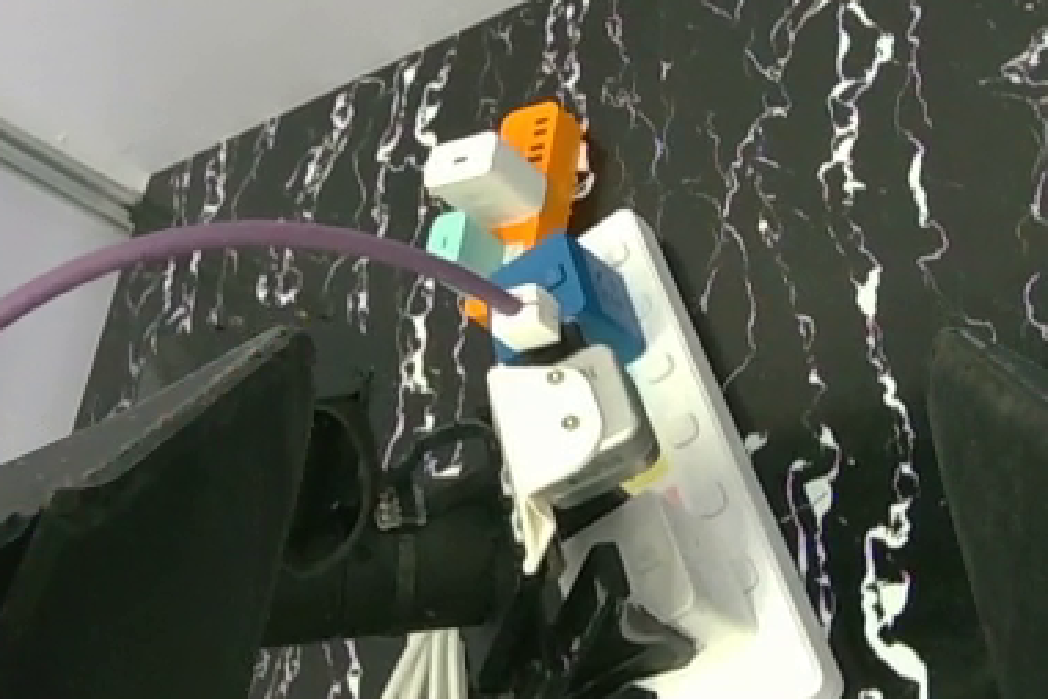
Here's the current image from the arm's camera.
Query: If the white cube @ (x=482, y=177) were nudged slightly to the right from the camera's view, would the white cube @ (x=482, y=177) and the white power strip end up closer together or further apart?
Result: closer together
Query: From the camera's view, which side of the white power strip should you push, right or left, to slide it toward the white cube @ (x=482, y=177)?
Result: right
Query: If you cropped rows off the top of the photo one at a time, which of the white cube @ (x=482, y=177) or the white power strip would disappear first?
Result: the white cube
Query: Reading the photo row by row from the bottom, which of the white cube @ (x=482, y=177) or the white power strip would you reach first?
Result: the white power strip
